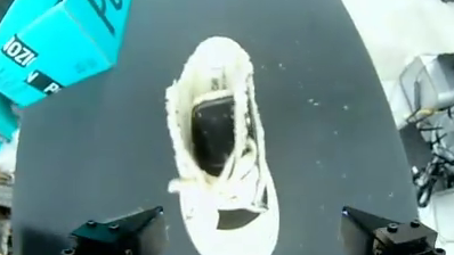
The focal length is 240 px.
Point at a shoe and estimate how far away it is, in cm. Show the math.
Location: (226, 190)
Opposite edges: (177, 163), (263, 148)
Size in pixels = sqrt((263 - 177)**2 + (163 - 148)**2) = 87 px
Physical size ~ 7.4 cm
Distance = focal length * physical size / size in pixels = 240 * 7.4 / 87 = 20.4 cm
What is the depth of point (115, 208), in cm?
26.6
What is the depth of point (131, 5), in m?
0.40
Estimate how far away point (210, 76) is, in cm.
28.4
